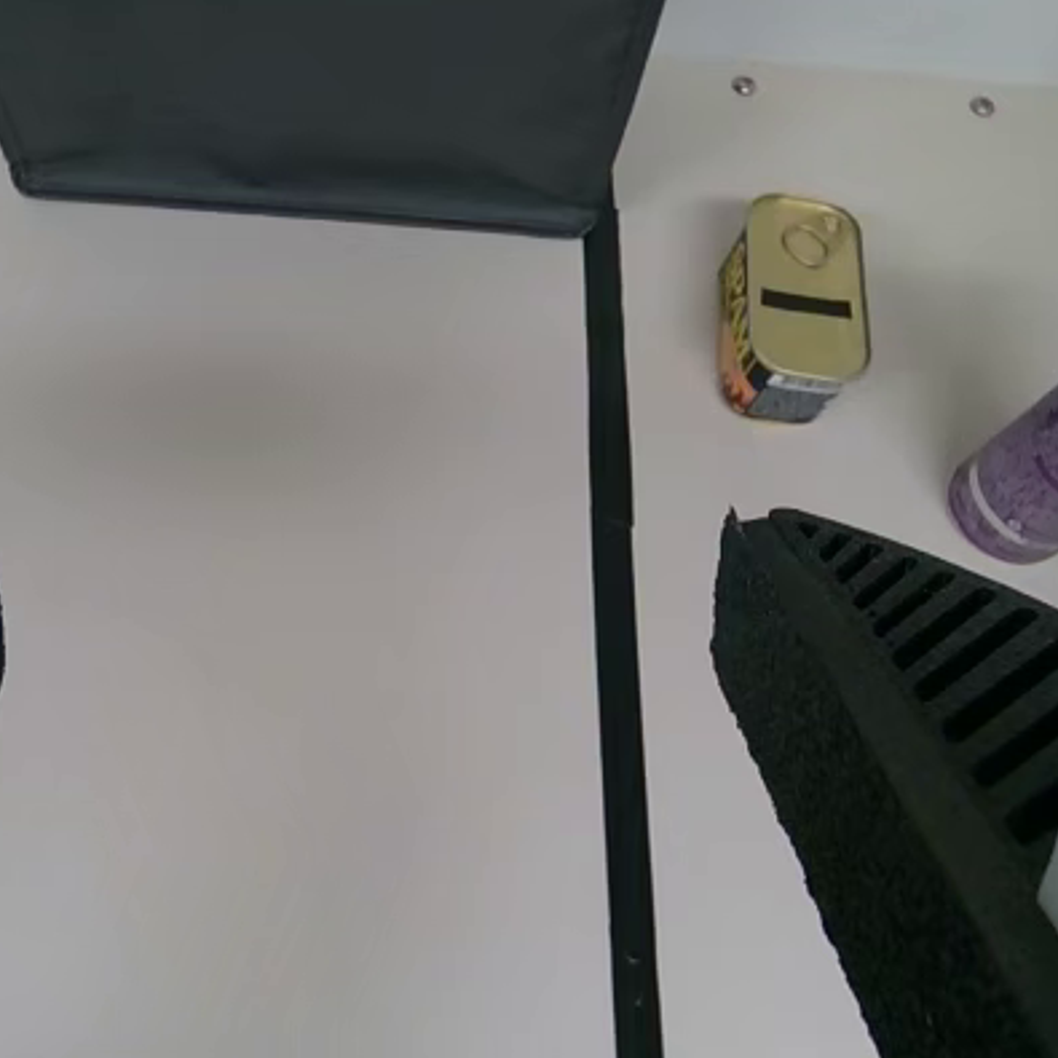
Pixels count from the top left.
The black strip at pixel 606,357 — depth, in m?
0.514
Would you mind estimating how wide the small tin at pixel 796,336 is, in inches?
2.5
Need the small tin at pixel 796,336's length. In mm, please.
110
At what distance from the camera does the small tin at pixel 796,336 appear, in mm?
473
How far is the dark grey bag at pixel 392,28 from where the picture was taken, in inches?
17.1
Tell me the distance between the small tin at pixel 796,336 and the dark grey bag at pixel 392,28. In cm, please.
22.2
